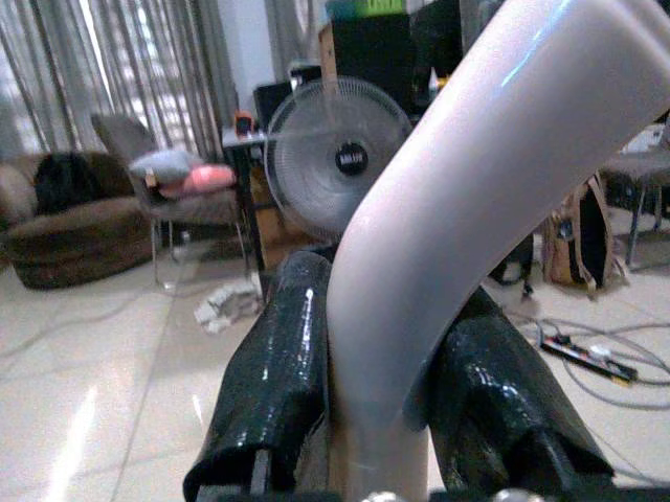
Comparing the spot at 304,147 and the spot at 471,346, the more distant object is the spot at 304,147.
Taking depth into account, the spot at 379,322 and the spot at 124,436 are 1224 mm apart.
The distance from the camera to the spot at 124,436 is 1057 mm.
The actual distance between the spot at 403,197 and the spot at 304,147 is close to 1047 mm.
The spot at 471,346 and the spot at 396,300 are 12 mm apart.
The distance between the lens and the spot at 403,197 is 62 mm.
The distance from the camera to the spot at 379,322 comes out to 64 mm.
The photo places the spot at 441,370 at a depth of 64 mm.
